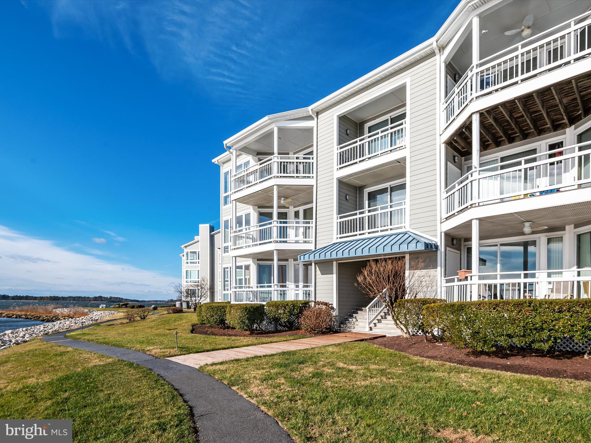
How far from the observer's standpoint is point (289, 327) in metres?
15.3

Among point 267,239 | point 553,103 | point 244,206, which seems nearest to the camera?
point 553,103

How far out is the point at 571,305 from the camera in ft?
24.2

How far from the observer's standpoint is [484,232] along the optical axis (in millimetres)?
12422

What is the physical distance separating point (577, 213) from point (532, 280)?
2.31m

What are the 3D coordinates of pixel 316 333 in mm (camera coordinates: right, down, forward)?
(825, 4362, 13688)

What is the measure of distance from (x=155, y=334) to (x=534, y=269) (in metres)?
14.3

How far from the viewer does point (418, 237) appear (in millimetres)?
12469

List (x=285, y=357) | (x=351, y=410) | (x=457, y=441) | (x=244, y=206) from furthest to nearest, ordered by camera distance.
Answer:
(x=244, y=206)
(x=285, y=357)
(x=351, y=410)
(x=457, y=441)

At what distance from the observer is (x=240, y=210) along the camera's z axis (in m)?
23.9

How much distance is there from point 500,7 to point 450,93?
9.21 ft

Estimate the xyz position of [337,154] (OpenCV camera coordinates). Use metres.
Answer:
(1.94, -3.09, 16.30)

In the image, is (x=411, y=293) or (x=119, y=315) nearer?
(x=411, y=293)

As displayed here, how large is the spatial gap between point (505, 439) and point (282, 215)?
18010mm

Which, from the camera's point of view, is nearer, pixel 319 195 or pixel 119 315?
pixel 319 195

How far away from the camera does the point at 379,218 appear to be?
597 inches

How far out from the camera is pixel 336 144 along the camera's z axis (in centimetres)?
1644

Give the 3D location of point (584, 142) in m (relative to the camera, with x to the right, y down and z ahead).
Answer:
(7.89, -2.16, 9.61)

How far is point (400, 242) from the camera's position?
40.1 ft

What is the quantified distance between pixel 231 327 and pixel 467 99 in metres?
13.5

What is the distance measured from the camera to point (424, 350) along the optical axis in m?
9.12

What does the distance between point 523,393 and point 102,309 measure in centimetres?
5320

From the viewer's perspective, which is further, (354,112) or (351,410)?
(354,112)
